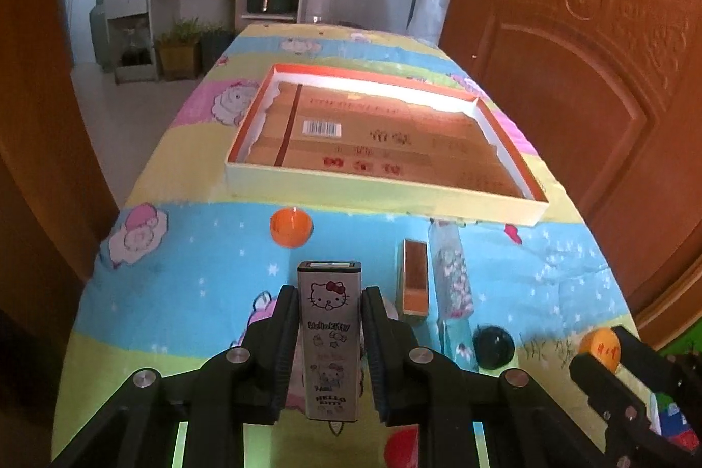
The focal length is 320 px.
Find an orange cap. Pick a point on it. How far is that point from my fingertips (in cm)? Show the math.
Where the fingertips would meet: pixel (332, 295), depth ≈ 13.1 cm
Orange cap: pixel (291, 227), depth ≈ 22.8 cm
Ahead = object depth − fingertip depth = 22.8 − 13.1 = 9.7 cm
Right of the fingertips ≈ -3.0 cm
Down from the fingertips ≈ -2.5 cm
Total distance = √(ahead² + right² + down²) = √(9.7² + (-3.0)² + (-2.5)²) = 10.5 cm
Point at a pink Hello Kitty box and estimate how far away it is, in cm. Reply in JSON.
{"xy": [329, 339], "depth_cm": 11.9}
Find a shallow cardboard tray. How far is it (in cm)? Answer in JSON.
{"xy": [379, 186], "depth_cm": 24.3}
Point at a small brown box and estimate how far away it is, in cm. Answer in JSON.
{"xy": [415, 283], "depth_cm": 20.0}
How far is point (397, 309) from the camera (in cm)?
19.6
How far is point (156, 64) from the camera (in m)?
1.451
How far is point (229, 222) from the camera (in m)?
0.235
